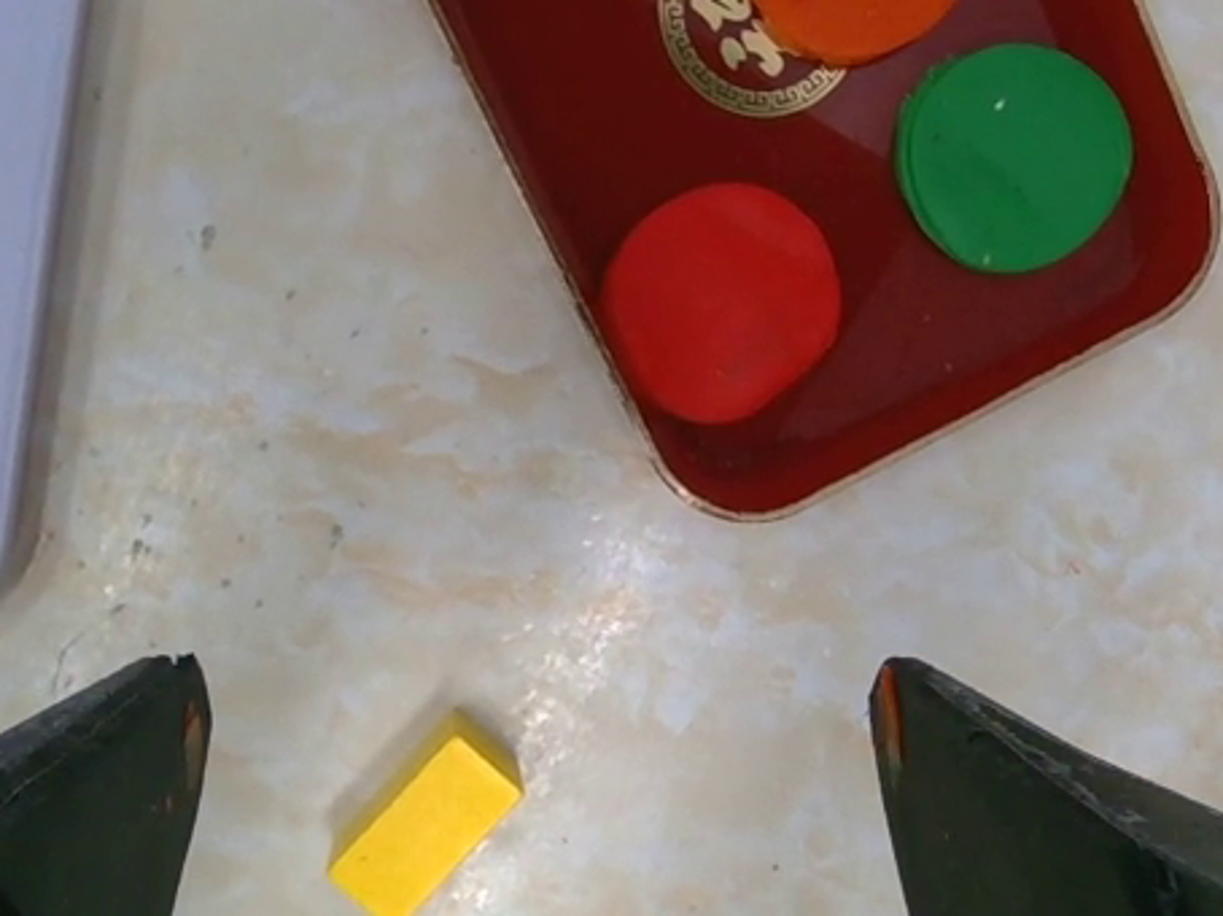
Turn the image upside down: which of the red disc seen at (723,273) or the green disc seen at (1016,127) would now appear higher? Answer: the red disc
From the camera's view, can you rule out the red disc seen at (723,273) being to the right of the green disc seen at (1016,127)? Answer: yes
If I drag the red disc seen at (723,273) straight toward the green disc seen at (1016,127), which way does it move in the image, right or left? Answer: right
